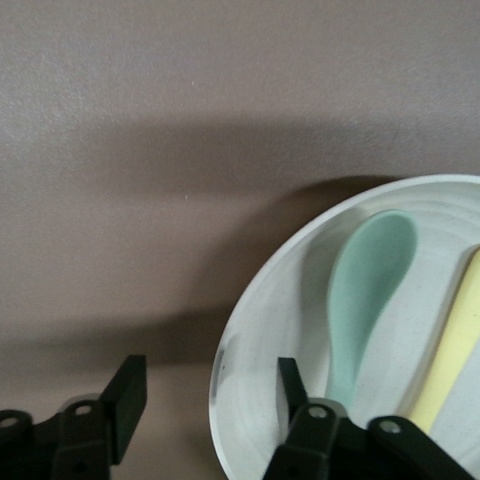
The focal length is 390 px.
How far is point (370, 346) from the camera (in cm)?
20.2
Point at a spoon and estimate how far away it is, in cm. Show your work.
Position in the image: (373, 262)
Opposite edges: (330, 362), (395, 210)
Apparent size = √((395 − 330)² + (362 − 210)²) = 165 px
Actual size ≈ 7.8 cm
Distance from the camera = focal length × actual size ÷ apparent size = 390 × 7.8 ÷ 165 = 18.4 cm
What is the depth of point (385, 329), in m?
0.20
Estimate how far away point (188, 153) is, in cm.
16.3
